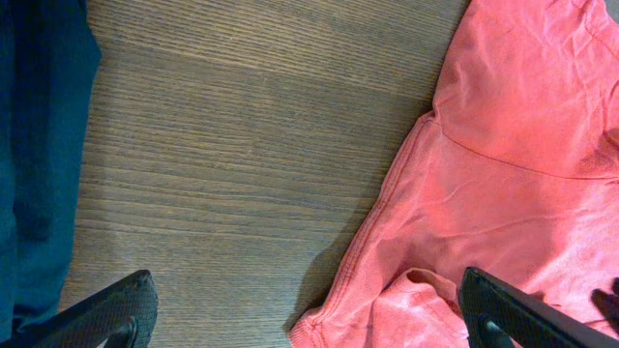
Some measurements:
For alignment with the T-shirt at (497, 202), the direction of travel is right.
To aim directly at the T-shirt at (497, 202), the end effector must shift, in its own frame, down.
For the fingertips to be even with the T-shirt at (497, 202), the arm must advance 5.5 in.
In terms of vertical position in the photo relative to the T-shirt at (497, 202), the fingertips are further down.
